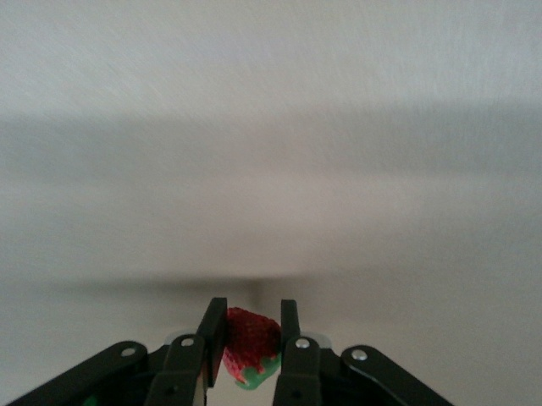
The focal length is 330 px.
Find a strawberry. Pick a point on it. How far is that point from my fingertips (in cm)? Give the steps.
Where the fingertips would meet: pixel (253, 330), depth ≈ 16.4 cm
Strawberry: pixel (251, 343), depth ≈ 14.3 cm
Ahead = object depth − fingertip depth = 14.3 − 16.4 = -2.1 cm
Right of the fingertips ≈ 0.0 cm
Down from the fingertips ≈ -0.2 cm
Straight-line distance = √(ahead² + right² + down²) = √((-2.1)² + 0.0² + (-0.2)²) = 2.1 cm
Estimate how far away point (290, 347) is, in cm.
11.6
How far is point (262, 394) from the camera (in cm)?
20.0
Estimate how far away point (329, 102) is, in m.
0.15
